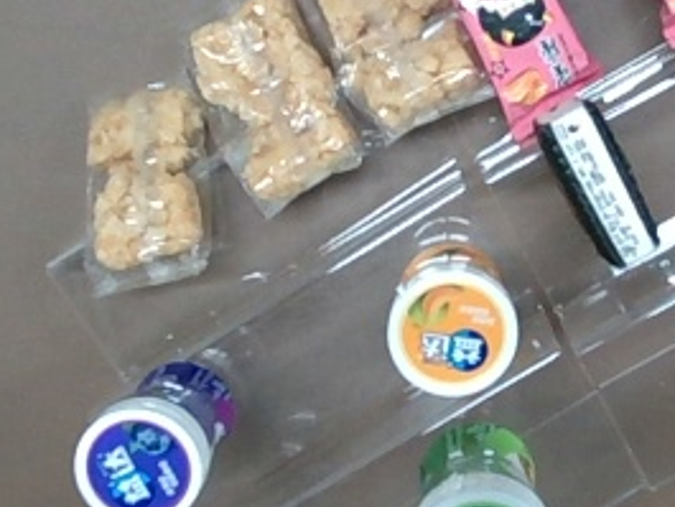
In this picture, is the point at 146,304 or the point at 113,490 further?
the point at 146,304

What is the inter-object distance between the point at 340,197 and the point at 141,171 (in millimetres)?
112

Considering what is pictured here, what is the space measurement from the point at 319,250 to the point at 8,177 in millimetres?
189

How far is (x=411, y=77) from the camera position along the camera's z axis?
1.669ft

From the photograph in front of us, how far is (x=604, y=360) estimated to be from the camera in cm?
57.6

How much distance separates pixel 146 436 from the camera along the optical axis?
1.419 ft

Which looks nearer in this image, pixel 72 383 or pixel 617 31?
pixel 617 31

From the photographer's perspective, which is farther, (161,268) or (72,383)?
(72,383)

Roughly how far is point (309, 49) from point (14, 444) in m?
0.306

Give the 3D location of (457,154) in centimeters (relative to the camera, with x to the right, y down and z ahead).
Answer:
(7.0, -5.8, 56.5)

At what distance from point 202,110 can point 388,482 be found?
0.248 metres

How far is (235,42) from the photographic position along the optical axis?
544 mm

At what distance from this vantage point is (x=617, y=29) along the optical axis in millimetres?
544

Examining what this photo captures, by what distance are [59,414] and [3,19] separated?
0.777 ft

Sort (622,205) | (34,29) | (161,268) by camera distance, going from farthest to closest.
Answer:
(34,29) > (161,268) > (622,205)

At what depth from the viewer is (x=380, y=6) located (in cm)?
52.7

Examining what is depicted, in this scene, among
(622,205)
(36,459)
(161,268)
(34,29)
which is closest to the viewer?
(622,205)

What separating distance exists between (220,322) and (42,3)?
0.691ft

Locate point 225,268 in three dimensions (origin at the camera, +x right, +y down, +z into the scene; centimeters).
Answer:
(-6.5, 0.9, 59.3)

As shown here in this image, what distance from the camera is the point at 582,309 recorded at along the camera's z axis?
570 millimetres

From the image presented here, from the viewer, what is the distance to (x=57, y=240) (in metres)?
0.606

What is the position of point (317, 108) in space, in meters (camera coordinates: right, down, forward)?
(-0.010, -0.077, 0.523)

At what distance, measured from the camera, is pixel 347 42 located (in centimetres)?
53.2
